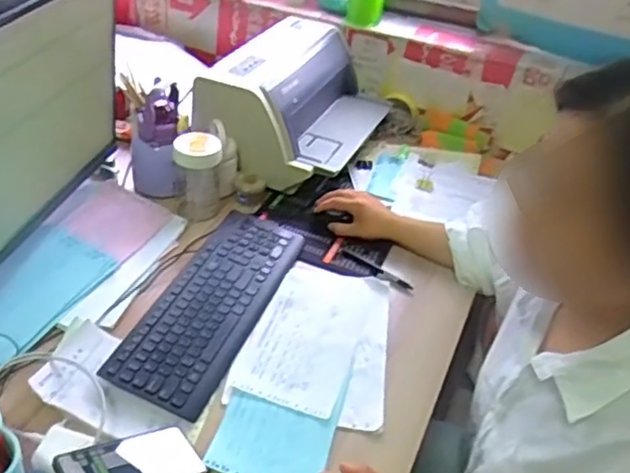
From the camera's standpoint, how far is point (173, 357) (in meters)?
0.867

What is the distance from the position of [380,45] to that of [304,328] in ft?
2.296

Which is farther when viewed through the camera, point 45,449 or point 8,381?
point 8,381

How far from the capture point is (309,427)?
0.829 meters

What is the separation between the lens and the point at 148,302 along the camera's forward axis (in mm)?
933

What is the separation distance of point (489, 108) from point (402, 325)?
22.58 inches

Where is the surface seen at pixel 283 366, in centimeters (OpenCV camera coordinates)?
(-4.6, 18.5, 90.4)

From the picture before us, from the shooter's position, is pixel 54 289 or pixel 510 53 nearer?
pixel 54 289

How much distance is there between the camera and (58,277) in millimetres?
973

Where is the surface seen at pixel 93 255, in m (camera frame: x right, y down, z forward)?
(-0.367, 0.031, 1.030)

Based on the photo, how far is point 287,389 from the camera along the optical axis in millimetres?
877

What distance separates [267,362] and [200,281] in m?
0.178

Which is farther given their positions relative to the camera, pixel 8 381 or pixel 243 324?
pixel 243 324

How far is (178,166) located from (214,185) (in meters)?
0.080

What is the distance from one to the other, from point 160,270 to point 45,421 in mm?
312

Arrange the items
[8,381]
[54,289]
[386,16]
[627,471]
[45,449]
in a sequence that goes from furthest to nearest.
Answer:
[386,16] → [54,289] → [8,381] → [45,449] → [627,471]

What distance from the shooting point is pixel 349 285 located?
1.032 meters

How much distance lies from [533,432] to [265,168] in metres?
0.678

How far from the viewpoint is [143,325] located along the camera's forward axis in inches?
35.24

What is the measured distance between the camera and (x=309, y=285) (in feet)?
3.344

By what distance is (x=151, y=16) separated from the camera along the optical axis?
157.2 centimetres

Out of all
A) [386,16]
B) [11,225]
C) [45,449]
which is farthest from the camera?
[386,16]

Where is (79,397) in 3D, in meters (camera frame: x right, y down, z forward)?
(-0.299, 0.204, 0.778)
